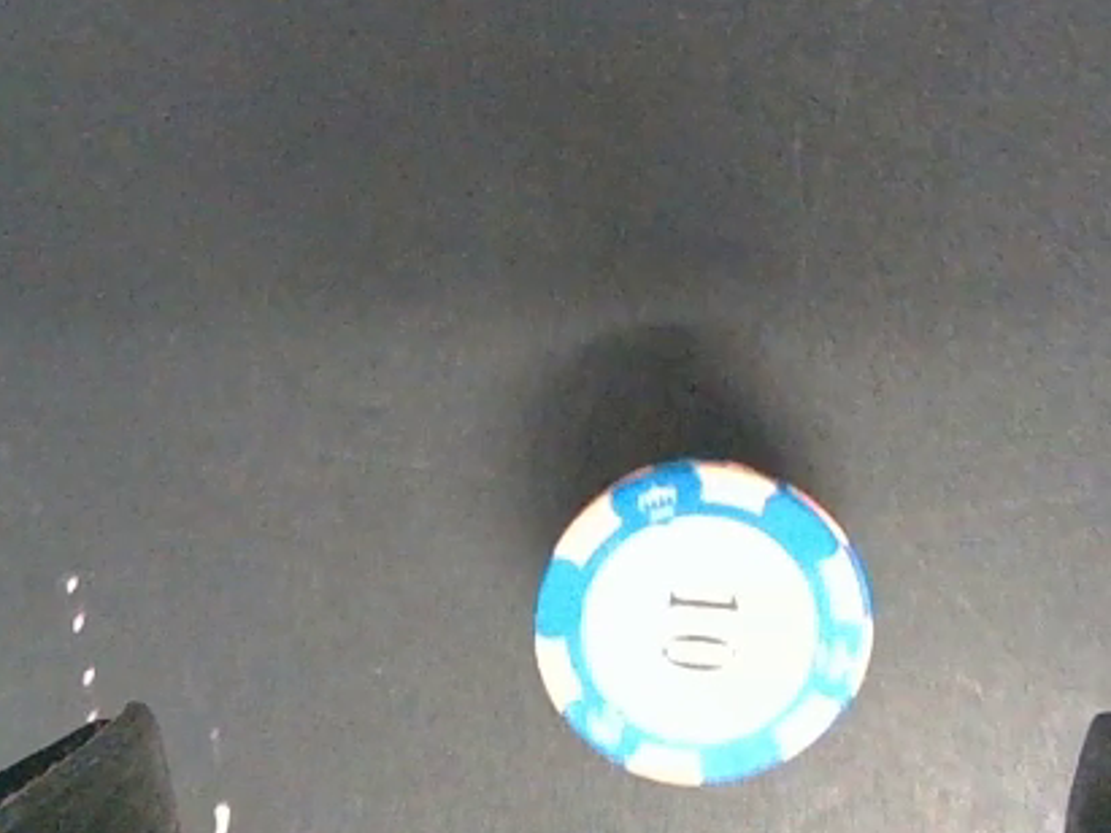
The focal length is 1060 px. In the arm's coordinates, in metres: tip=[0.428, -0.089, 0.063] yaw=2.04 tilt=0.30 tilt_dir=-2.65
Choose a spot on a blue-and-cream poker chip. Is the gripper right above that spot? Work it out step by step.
Blue-and-cream poker chip: at (706, 599)
Where the gripper would land: (627, 650)
Error right in the picture ≈ 0.010 m
Error up in the picture ≈ 0.006 m
Picture right, in the arm's axes = (cos(yaw), sin(yaw)) = (cos(2.04), sin(2.04)) = (-0.452, 0.892)
Picture up, in the arm's axes = (-sin(yaw), cos(yaw)) = (-0.892, -0.452)
Move = error right · picture right + error up · picture up = 0.010 · (-0.452, 0.892) + 0.006 · (-0.892, -0.452) = (-0.010, 0.006) m
Target = tip + move = (0.428, -0.089) + (-0.010, 0.006) = (0.418, -0.083) m
Distance to move = √((-0.010)² + 0.006²) = 0.012 m
Lined up (within 0.02 m)? 0.012 < 0.02, so yes
